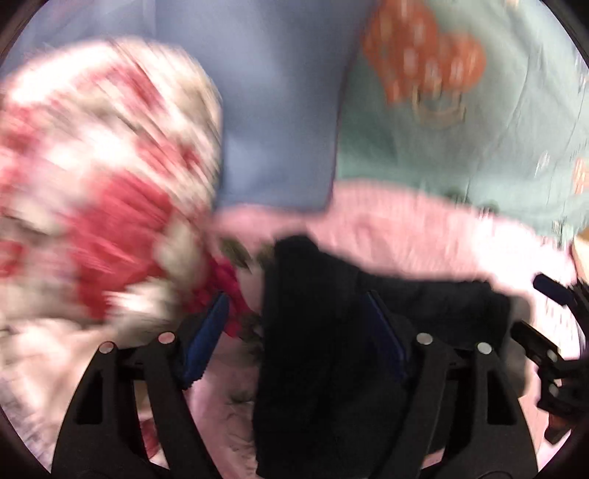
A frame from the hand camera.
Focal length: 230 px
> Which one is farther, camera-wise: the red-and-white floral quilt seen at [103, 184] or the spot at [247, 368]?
spot at [247, 368]
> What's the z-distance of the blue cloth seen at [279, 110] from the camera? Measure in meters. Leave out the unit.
0.182
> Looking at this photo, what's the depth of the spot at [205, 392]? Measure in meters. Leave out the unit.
0.145
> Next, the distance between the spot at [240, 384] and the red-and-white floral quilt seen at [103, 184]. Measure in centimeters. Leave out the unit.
16.9
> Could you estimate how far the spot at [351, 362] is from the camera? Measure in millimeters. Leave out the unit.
147
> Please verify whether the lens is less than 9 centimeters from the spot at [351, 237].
no
